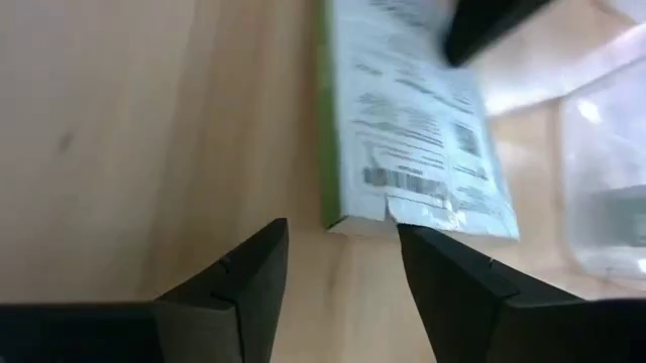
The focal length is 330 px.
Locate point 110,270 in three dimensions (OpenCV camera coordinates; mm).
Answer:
(-61, 25, 94)

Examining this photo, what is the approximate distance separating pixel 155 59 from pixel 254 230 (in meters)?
0.069

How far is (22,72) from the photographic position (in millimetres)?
94

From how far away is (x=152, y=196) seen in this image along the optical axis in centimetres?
10.3

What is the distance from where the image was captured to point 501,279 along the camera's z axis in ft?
0.219

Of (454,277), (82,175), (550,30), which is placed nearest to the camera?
(454,277)

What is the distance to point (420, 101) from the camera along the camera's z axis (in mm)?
145

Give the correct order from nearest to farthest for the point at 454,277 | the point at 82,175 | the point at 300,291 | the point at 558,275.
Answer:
the point at 454,277 < the point at 82,175 < the point at 300,291 < the point at 558,275

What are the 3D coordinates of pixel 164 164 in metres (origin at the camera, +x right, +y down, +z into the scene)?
(-0.051, -0.006, 0.107)

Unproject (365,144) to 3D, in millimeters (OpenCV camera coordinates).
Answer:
(17, -14, 124)

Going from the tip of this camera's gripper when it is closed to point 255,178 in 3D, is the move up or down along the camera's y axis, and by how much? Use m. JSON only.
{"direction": "up", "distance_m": 0.020}

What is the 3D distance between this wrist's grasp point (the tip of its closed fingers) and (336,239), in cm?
2.3

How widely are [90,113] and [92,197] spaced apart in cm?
2.6

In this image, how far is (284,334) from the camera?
113mm

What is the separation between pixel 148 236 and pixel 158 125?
0.037 metres

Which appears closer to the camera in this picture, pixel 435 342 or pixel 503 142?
pixel 435 342

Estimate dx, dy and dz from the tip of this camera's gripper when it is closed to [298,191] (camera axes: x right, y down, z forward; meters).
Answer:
(-0.019, -0.015, 0.019)

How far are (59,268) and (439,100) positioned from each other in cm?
15.3

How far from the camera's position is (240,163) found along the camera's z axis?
11.9 centimetres

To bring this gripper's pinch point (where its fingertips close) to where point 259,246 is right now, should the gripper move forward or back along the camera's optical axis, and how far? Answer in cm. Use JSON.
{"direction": "back", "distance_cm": 2.7}

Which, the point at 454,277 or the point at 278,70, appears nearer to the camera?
the point at 454,277

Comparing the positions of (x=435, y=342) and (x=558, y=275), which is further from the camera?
(x=558, y=275)

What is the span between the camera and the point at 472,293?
2.70 inches

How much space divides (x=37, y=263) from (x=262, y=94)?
8.9 cm

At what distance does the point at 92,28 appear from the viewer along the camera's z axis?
0.106 meters

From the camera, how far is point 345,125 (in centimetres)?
12.3
